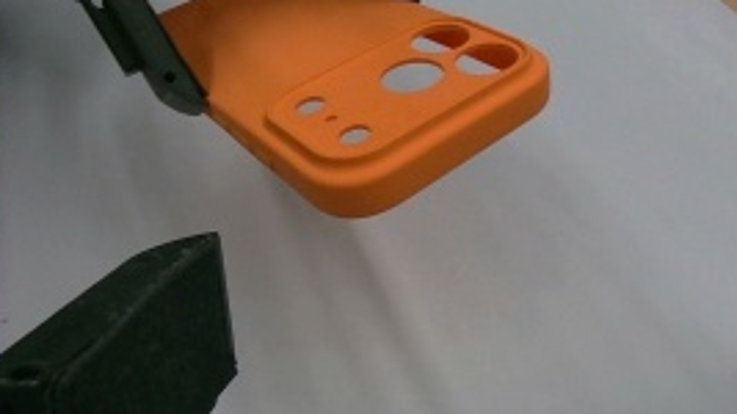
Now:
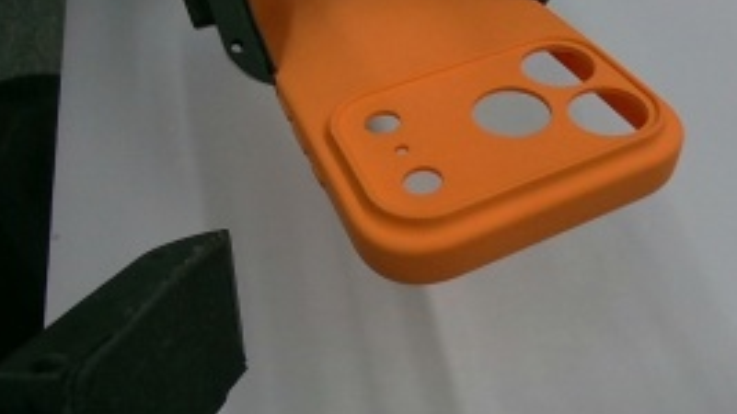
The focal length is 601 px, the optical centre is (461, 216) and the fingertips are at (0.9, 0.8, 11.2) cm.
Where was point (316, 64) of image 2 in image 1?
[242, 81]
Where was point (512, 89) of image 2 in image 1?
[408, 61]
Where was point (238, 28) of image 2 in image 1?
[167, 61]
